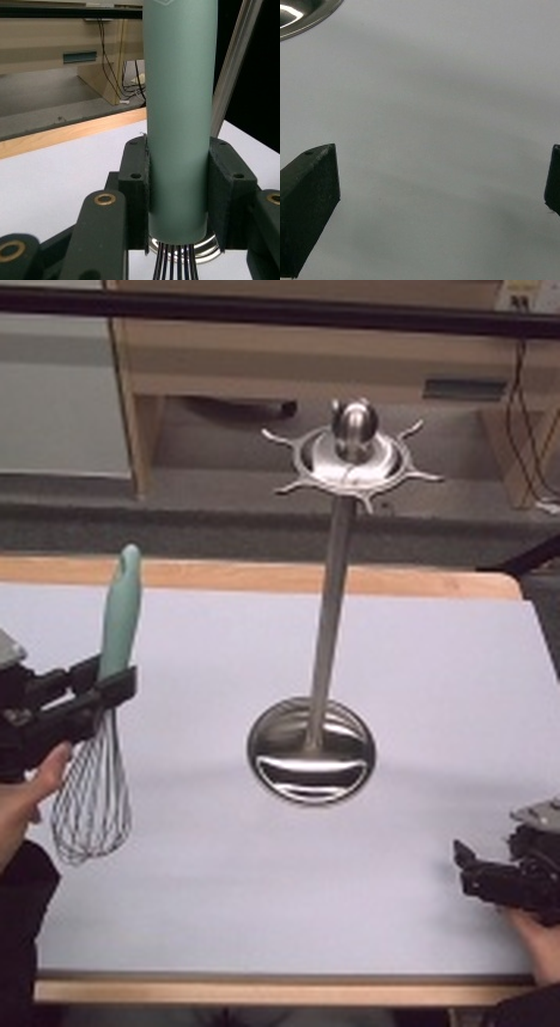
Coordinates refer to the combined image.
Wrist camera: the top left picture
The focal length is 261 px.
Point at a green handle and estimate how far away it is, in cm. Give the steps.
Location: (180, 113)
Edge pixels: (147, 121), (210, 121)
Apparent size = 210 − 147 = 63 px
Real size ≈ 2.1 cm
Depth = focal length × real size ÷ apparent size = 261 × 2.1 ÷ 63 = 8.7 cm
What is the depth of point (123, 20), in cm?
157.2
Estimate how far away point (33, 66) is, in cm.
141.8
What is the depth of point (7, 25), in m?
1.237
